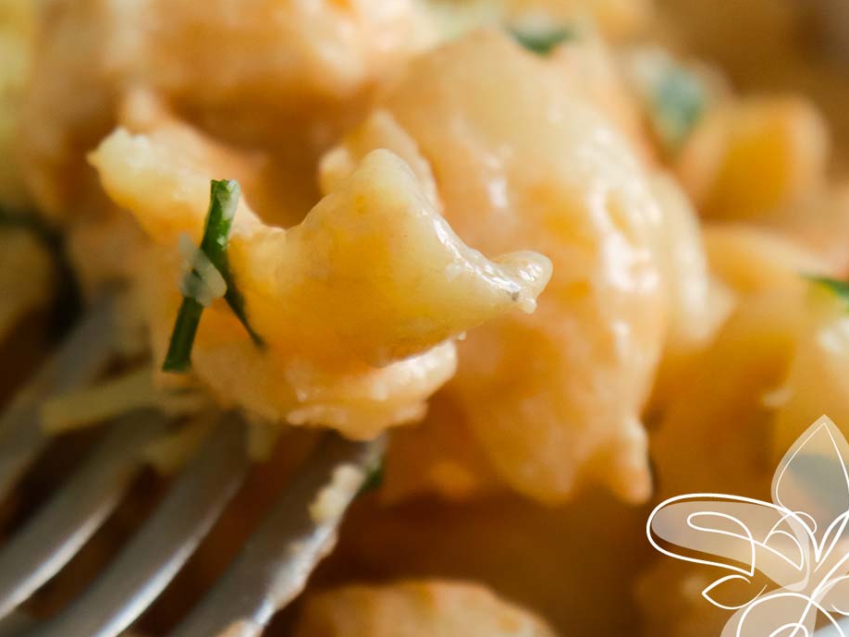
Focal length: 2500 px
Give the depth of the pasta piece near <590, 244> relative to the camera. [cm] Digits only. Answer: 16
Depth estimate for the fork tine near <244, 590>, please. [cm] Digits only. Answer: 16
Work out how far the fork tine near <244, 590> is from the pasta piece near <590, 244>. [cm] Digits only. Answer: 3
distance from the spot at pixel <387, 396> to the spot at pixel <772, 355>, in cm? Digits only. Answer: 3
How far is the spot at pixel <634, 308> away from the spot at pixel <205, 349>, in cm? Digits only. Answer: 3
